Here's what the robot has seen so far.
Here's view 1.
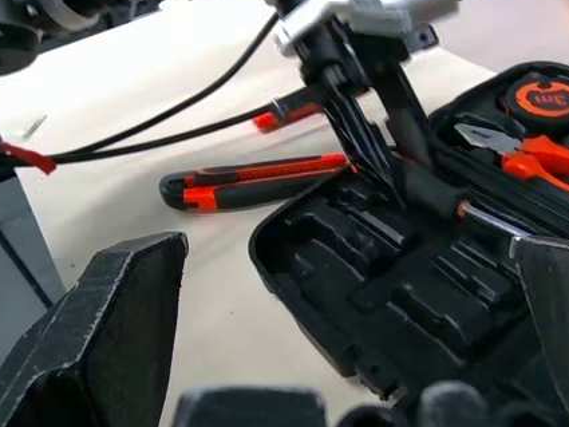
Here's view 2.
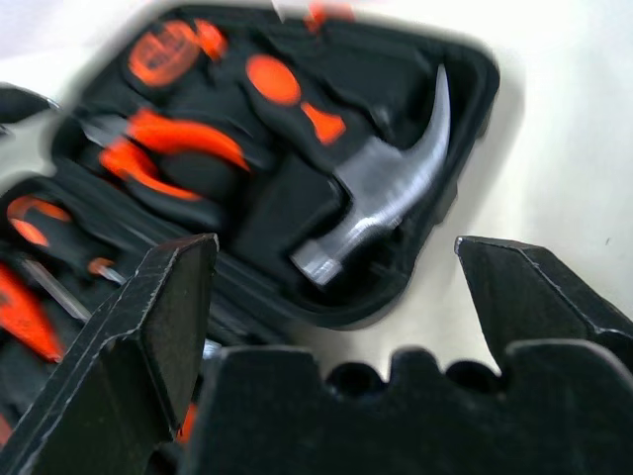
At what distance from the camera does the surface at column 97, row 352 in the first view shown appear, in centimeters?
About 6.2 cm.
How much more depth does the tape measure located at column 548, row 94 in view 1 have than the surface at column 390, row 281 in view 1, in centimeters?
About 7.2 cm.
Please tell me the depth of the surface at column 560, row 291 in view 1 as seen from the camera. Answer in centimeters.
About 8.4 cm.
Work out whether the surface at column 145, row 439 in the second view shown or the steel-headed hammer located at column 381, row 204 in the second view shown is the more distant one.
The steel-headed hammer located at column 381, row 204 in the second view shown.
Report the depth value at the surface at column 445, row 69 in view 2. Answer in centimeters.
About 16.5 cm.
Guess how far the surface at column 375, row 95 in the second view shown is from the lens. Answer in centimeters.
About 17.1 cm.
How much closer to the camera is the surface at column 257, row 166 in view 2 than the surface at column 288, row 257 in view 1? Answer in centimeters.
13.4 cm.
